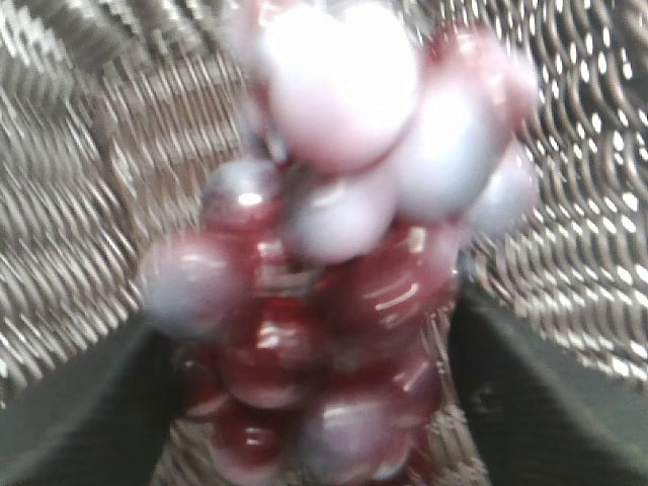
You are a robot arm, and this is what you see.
### Can you see whether the spot at pixel [475, 399] or the spot at pixel [90, 441] is farther from the camera?
the spot at pixel [475, 399]

### Depth check: which is nearer the camera, the spot at pixel [340, 310] or the spot at pixel [462, 336]?
the spot at pixel [340, 310]

### How far from the spot at pixel [149, 460] is the spot at pixel [340, 310]? I need it in inches. No need to be exact.
2 inches

### Roughly how far is the spot at pixel [90, 441] from the spot at pixel [389, 318] in the actual scene? I need it in inches. No need to be exact.
2 inches

### Depth to the spot at pixel [149, 460], please. I need it in inches. No need to be exact.
4 inches

### At what distance from the camera does the spot at pixel [389, 318] appear? I need it in inches. No need to be exact.
4 inches

### Guess how far the spot at pixel [328, 320] is from the lens. I need it in inches. No need to be exact.
4 inches

